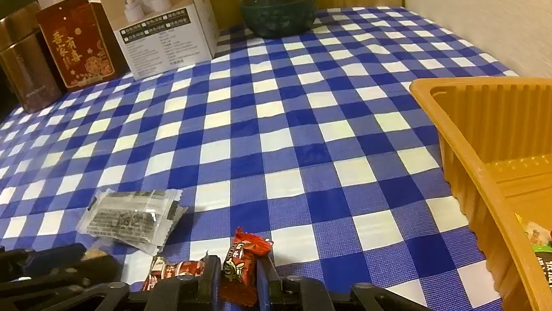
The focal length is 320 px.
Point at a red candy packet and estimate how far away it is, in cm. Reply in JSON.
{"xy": [237, 278], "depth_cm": 13.5}
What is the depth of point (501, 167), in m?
0.190
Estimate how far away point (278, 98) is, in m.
0.327
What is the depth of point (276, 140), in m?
0.274
